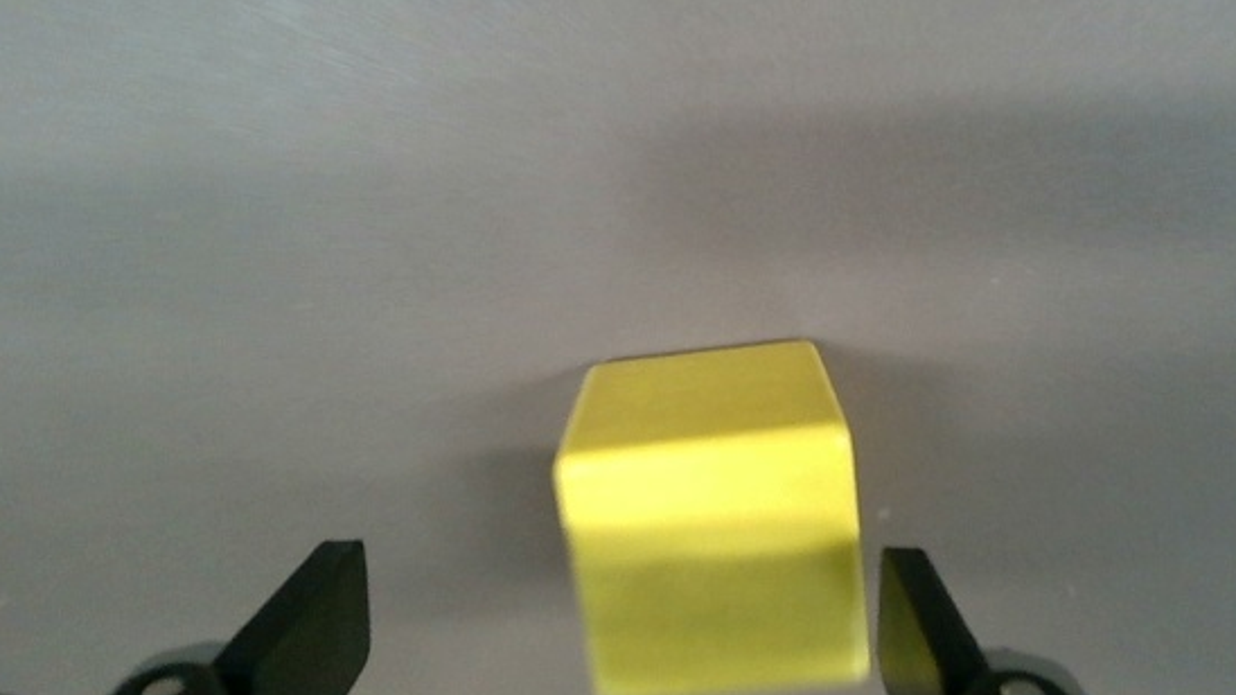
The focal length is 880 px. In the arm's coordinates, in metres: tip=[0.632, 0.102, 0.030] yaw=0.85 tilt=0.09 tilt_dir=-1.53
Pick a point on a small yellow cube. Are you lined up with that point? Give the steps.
Small yellow cube: at (711, 547)
Where the gripper would land: (631, 569)
Offset right in the image: about 0.016 m
Offset up in the image: about 0.011 m
Image right, in the arm's axes = (cos(yaw), sin(yaw)) = (cos(0.85), sin(0.85)) = (0.660, 0.751)
Image up, in the arm's axes = (-sin(yaw), cos(yaw)) = (-0.751, 0.660)
Move = offset right * image right + offset up * image up = 0.016 * (0.660, 0.751) + 0.011 * (-0.751, 0.660) = (0.002, 0.019) m
New position = tip + move = (0.632, 0.102) + (0.002, 0.019) = (0.634, 0.121) m
Length of the move = sqrt(0.002^2 + 0.019^2) = 0.019 m
Lined up (within 0.02 m)? 0.019 < 0.02, so yes
